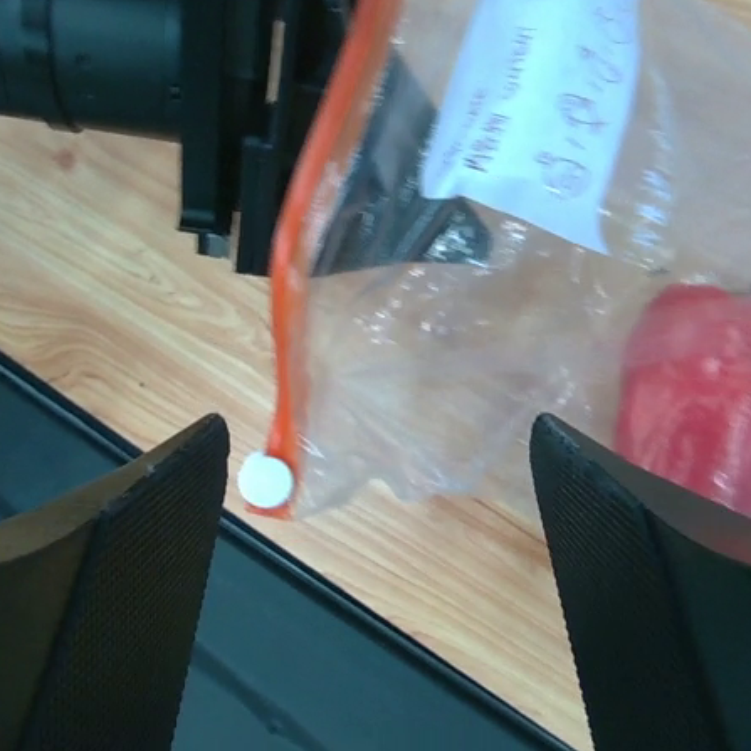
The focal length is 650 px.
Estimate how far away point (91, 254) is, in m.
0.366
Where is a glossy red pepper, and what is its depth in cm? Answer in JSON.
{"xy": [736, 380], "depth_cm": 22.0}
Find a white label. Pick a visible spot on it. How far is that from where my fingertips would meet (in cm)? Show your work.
Where the fingertips would meet: at (379, 437), depth ≈ 14.9 cm
White label: at (528, 136), depth ≈ 16.5 cm
Ahead = object depth − fingertip depth = 16.5 − 14.9 = 1.6 cm
Right of the fingertips ≈ 3.8 cm
Down from the fingertips ≈ -7.4 cm
Distance = √(ahead² + right² + down²) = √(1.6² + 3.8² + (-7.4)²) = 8.5 cm
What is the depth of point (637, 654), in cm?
8.9
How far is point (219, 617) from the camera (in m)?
0.311
